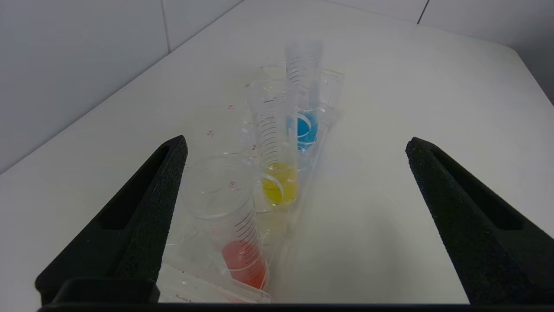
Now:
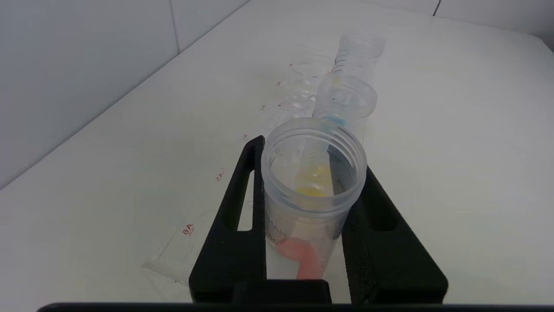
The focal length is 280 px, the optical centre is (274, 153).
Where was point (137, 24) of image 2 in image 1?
[128, 25]
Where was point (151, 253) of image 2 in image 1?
hidden
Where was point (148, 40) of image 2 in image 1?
[139, 40]
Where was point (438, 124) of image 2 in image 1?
[409, 128]
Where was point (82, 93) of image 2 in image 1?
[74, 90]
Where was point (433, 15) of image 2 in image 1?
[416, 23]
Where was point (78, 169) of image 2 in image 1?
[68, 161]
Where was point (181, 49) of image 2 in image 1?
[171, 48]
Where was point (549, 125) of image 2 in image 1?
[510, 132]
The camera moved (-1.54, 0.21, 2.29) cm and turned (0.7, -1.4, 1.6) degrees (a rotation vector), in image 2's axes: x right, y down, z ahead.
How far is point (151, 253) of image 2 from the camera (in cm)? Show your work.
Same point in image 1: hidden, so can't triangulate
Depth by eye: about 20.3 cm
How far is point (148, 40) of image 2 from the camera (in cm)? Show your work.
Same point in image 1: (139, 40)
Lens distortion: small
With the camera's turn undone = (139, 40) rotated by (-0.7, 1.4, -1.6) degrees = (145, 49)
Parallax in y = 49 - 40 = 9 px, too small to triangulate
Depth by eye: about 34.0 cm
